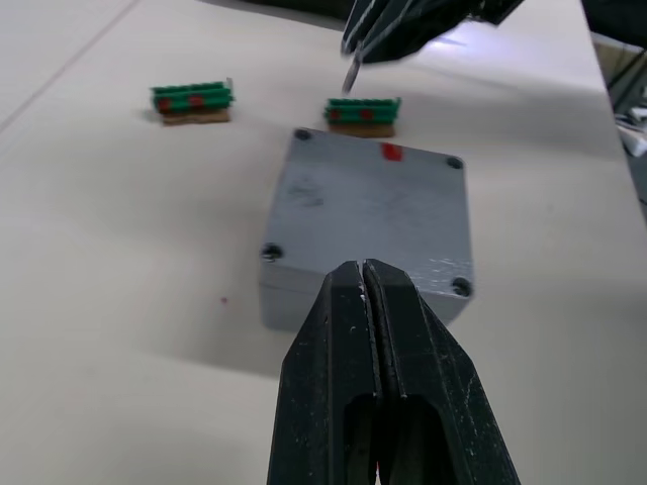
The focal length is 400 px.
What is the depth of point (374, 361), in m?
0.061
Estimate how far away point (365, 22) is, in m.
0.147
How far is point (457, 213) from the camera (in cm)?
14.4
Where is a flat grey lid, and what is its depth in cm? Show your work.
Position in the image: (369, 196)
Opposite edges: (265, 230), (469, 230)
Apparent span = 469 - 265 = 204 px
Actual span: about 7.2 cm
Distance = focal length * actual span / apparent span = 400 * 7.2 / 204 = 14.1 cm
